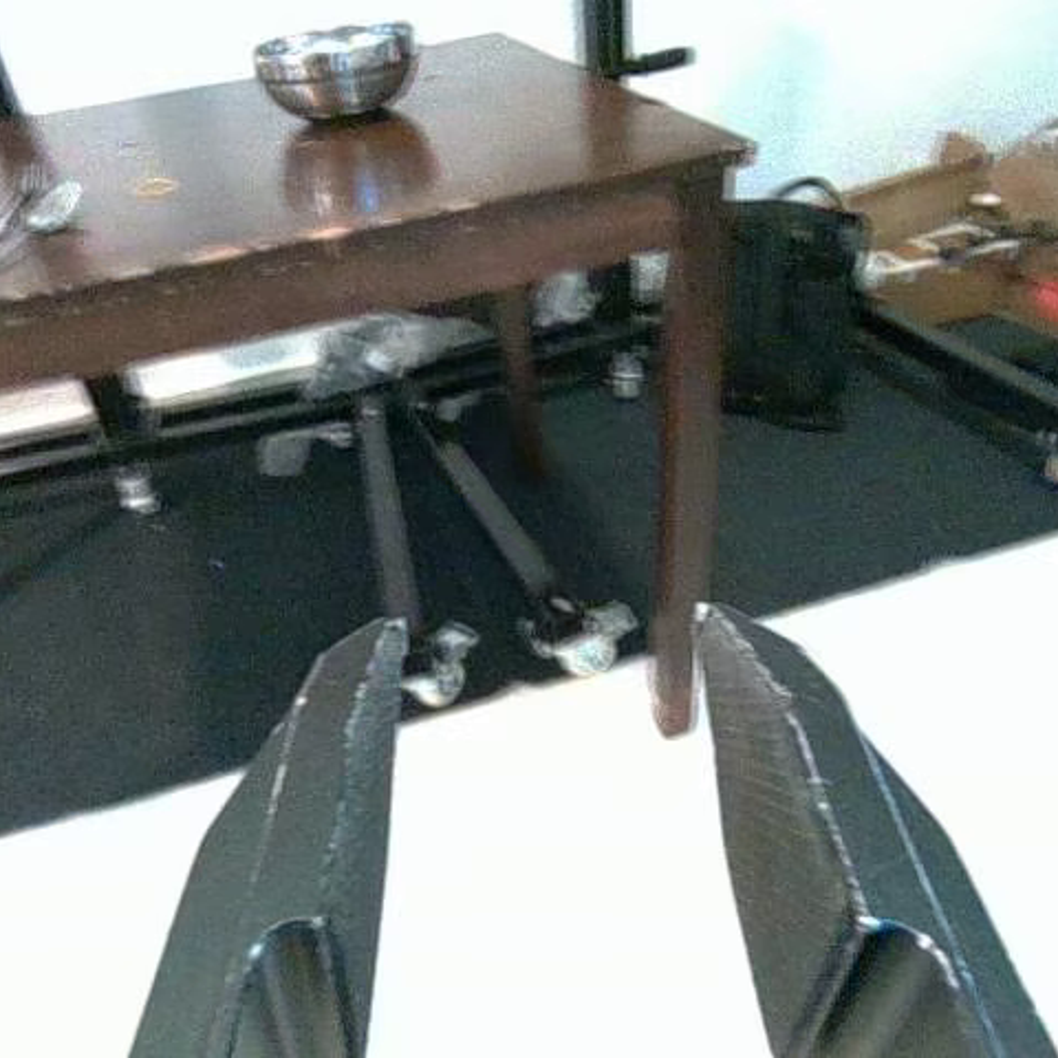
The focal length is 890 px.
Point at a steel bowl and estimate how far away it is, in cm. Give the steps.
Location: (336, 65)
Opposite edges: (264, 86), (415, 60)
Span in the image = √((415 - 264)² + (86 - 60)²) = 153 px
True span ≈ 13.9 cm
Distance = focal length · true span / span in the image = 890 · 13.9 / 153 = 80.9 cm
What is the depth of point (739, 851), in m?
0.10
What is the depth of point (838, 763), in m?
0.08
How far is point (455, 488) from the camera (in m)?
1.27
